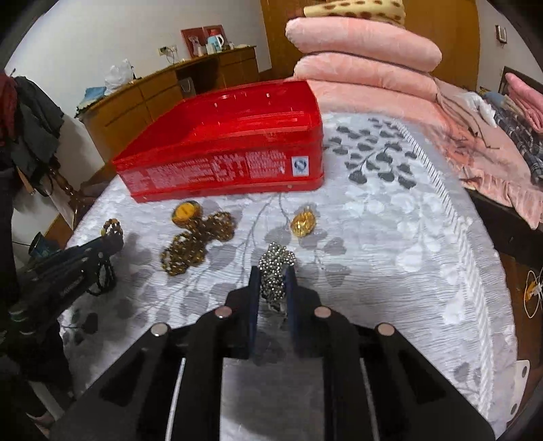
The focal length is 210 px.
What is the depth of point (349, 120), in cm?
30.9
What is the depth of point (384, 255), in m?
0.146
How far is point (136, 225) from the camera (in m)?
0.210
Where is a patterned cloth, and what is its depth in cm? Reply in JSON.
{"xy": [398, 248], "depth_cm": 14.7}
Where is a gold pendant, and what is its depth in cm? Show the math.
Position in the image: (304, 222)
Opposite edges: (293, 232), (314, 214)
Size in pixels = sqrt((314 - 293)^2 + (232 - 214)^2) = 28 px
Actual size: about 2.5 cm
Distance from the camera = focal length * actual size / size in pixels = 210 * 2.5 / 28 = 18.8 cm
